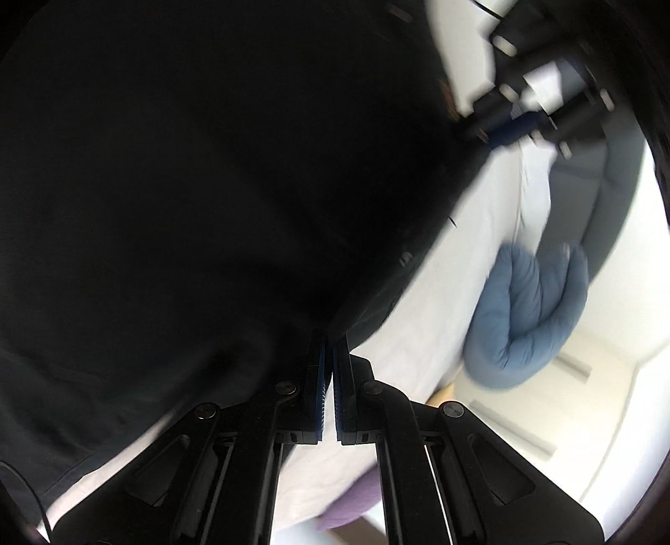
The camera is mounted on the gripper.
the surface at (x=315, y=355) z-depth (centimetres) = 10
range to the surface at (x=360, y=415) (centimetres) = 7
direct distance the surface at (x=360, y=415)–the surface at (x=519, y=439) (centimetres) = 275
